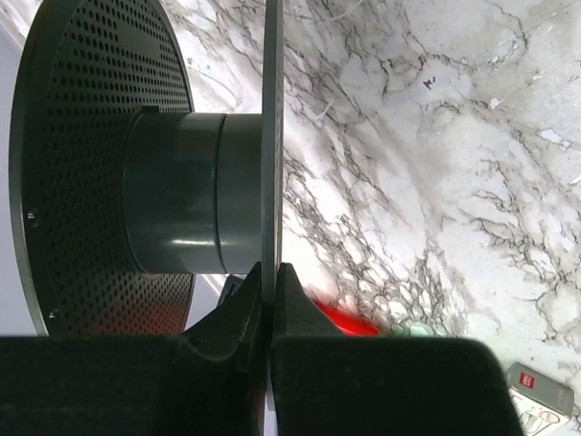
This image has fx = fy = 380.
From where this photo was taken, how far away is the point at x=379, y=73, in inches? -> Its depth is about 11.3 in.
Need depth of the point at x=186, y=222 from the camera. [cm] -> Somewhere near 15.0 cm.
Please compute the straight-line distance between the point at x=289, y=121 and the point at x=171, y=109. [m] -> Straight line: 0.181 m.
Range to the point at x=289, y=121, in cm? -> I'd say 36.5 cm.
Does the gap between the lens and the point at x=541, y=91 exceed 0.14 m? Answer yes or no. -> yes
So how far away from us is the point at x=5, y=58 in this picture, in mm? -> Roughly 574 mm from the viewpoint.
